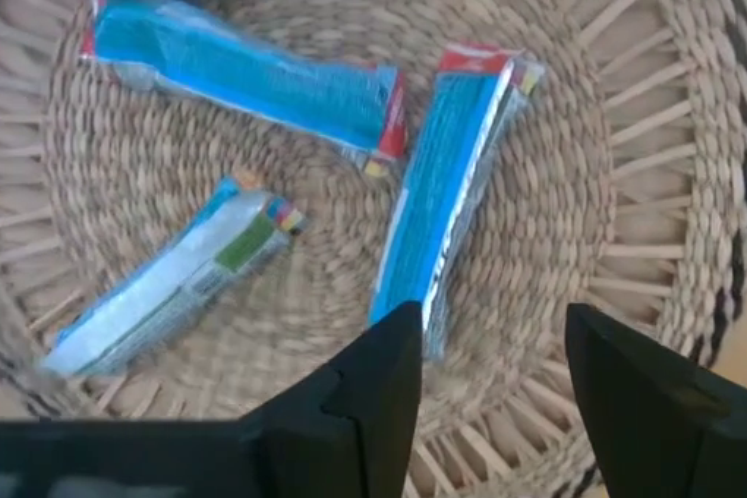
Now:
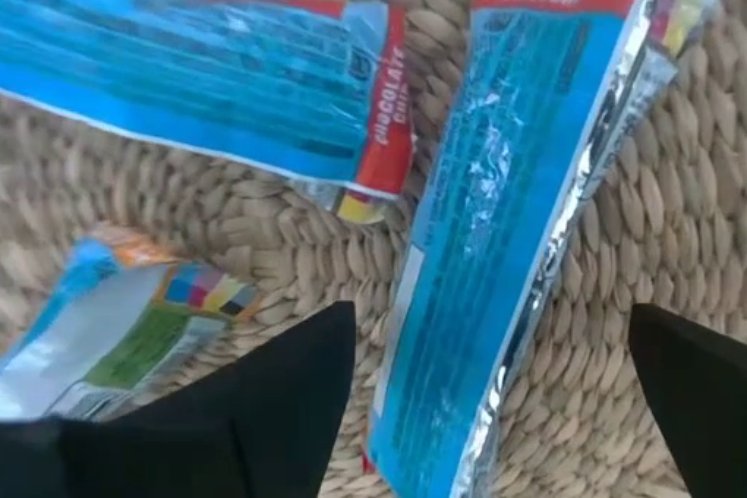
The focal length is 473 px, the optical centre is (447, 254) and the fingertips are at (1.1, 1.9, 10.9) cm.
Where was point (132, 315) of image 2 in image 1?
[248, 220]
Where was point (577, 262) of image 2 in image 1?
[493, 209]
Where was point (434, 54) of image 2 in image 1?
[418, 94]
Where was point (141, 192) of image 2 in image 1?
[249, 163]
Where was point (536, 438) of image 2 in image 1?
[473, 324]
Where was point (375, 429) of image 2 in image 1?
[376, 299]
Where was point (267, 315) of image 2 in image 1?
[314, 240]
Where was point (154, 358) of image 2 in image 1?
[252, 251]
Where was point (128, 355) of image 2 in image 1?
[241, 245]
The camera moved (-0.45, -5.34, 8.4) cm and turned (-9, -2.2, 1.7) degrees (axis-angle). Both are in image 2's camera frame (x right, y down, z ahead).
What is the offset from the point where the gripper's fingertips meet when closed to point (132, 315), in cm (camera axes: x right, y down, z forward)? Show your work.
In image 1: (248, 220)
Lens distortion: small
Corrected for the turn = (248, 220) rotated by (9, 2.2, -1.7) degrees = (263, 151)
Shift in y = 151 - 315 = -164 px
Pixels from centre = 151 - 254 = -103 px
Depth = (focal length * move down - pixels from centre * move ahead) / shift = (473 * (-5.34) - (-103) * 8.4) / (-164) = (-2525.82 - (-865.2)) / (-164) = -1660.62 / (-164) = 10.1 cm
Right of the camera = (x - centre x) * depth / focal length = (132 - 447) * 10.1 / 473 = -6.7 cm
Down from the camera = (y - centre y) * depth / focal length = (315 - 254) * 10.1 / 473 = 1.3 cm
Offset = (right, down, depth) - fingertips = (-6.7, 1.3, 10.1) - (1.1, 1.9, 10.9) = (-7.8, -0.6, -0.8) cm
Would the fingertips close on that exact spot? no
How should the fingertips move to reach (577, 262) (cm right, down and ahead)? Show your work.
In image 1: (493, 209)
Lens distortion: small
Corrected for the turn = (493, 209) rotated by (9, 2.2, -1.7) degrees = (510, 130)
Shift in y = 130 - 262 = -132 px
Pixels from centre = 130 - 254 = -124 px
Depth = (focal length * move down - pixels from centre * move ahead) / shift = (473 * (-5.34) - (-124) * 8.4) / (-132) = (-2525.82 - (-1041.6)) / (-132) = -1484.22 / (-132) = 11.2 cm
Right of the camera = (x - centre x) * depth / focal length = (577 - 447) * 11.2 / 473 = 3.1 cm
Down from the camera = (y - centre y) * depth / focal length = (262 - 254) * 11.2 / 473 = 0.2 cm
Offset = (right, down, depth) - fingertips = (3.1, 0.2, 11.2) - (1.1, 1.9, 10.9) = (2.0, -1.7, 0.3) cm
Would the fingertips close on that exact spot? maybe
